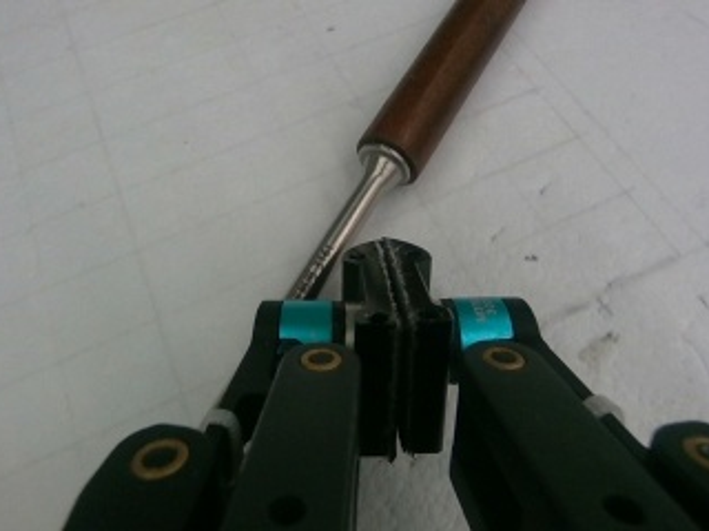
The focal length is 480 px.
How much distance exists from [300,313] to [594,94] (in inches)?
4.33

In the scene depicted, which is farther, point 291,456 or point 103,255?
point 103,255

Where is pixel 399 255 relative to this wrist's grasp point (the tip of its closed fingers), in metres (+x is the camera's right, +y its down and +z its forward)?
(0.005, -0.008, -0.021)

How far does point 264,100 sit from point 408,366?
0.095 metres

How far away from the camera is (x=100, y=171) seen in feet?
0.420

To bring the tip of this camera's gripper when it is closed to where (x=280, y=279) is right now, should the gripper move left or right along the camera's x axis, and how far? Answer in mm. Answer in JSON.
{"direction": "left", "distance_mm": 21}

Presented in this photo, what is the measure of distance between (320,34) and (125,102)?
0.205 feet

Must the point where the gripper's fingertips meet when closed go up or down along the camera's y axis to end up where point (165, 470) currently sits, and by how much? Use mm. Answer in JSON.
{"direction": "down", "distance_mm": 17}

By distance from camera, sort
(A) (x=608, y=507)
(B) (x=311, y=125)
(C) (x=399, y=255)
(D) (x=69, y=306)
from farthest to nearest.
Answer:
(B) (x=311, y=125) > (D) (x=69, y=306) > (C) (x=399, y=255) > (A) (x=608, y=507)

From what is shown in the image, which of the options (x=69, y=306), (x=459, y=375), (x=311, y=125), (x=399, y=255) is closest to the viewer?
(x=459, y=375)

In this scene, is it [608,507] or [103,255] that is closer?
[608,507]

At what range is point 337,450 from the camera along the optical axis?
0.053 meters

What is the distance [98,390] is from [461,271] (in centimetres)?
8.7

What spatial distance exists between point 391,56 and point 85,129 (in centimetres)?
9.2

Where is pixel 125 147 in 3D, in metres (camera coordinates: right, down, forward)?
(-0.064, -0.033, 0.132)

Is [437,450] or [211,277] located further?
[211,277]

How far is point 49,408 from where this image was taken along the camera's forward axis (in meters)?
0.102

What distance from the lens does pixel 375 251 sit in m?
0.094

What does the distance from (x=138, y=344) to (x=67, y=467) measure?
0.093ft

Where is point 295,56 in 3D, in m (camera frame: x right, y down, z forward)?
(-0.018, -0.063, 0.145)

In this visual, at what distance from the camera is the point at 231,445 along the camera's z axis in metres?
0.065

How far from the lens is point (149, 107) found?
137 mm

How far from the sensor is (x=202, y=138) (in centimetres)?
13.2

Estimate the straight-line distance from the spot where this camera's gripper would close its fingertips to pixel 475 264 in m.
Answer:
0.026

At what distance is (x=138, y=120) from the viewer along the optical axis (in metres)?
0.135

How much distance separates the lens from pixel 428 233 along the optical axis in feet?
0.391

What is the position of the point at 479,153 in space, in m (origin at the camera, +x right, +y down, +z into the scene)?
(0.033, -0.030, 0.129)
